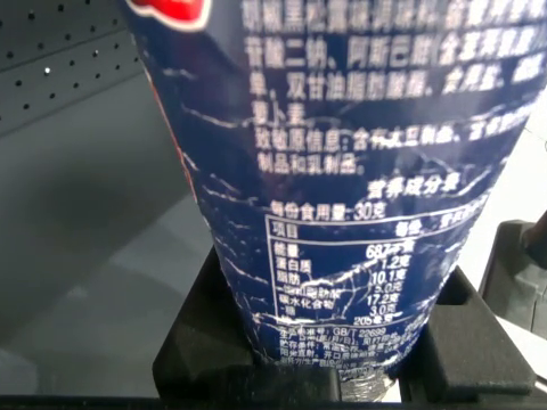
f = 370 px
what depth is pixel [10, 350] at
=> 227 millimeters
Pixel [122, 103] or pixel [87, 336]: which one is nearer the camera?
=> pixel [87, 336]
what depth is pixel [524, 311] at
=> 416 millimeters
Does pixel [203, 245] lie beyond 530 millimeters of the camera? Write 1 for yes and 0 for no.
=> 0
